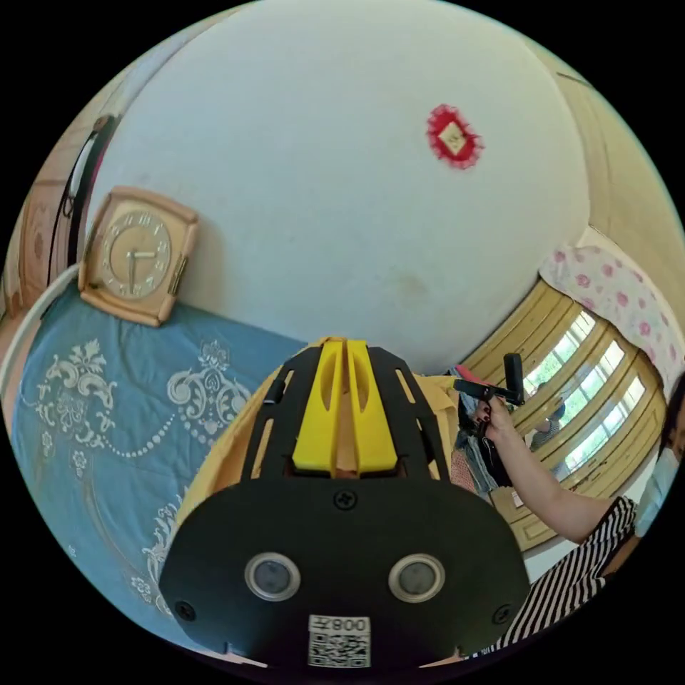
depth of the spot at (308,461)
(Unit: cm) Format: JSON
Answer: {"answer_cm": 6.2}
Range to the spot at (374,426)? (Unit: cm) Format: JSON
Answer: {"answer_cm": 7.4}
I need the actual distance from the spot at (308,461) to the spot at (454,300), not the on-screen one. (Unit: cm) Format: JSON
Answer: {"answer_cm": 132.9}
The spot at (521,329) closer than the spot at (454,300)? Format: JSON
Answer: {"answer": false}
Depth to the spot at (367,511), please. (Unit: cm) Format: JSON
Answer: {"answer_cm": 4.4}
